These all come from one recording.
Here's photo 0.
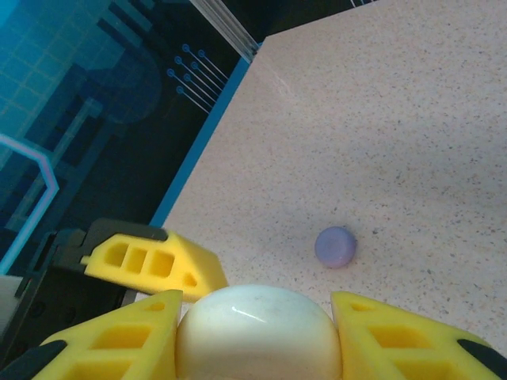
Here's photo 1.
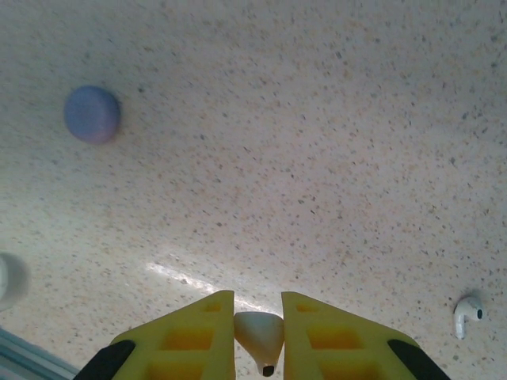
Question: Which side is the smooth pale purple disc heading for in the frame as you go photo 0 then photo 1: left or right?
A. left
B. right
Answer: A

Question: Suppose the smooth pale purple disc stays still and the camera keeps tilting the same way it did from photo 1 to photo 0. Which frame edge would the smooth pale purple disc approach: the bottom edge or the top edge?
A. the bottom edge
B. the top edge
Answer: A

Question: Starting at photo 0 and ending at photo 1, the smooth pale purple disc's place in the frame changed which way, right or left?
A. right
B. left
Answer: B

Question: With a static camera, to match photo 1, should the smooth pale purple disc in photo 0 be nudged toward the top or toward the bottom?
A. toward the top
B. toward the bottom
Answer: A

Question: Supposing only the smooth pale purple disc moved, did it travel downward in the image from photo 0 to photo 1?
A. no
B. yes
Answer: A

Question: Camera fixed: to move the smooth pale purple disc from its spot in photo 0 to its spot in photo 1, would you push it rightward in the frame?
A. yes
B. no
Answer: B

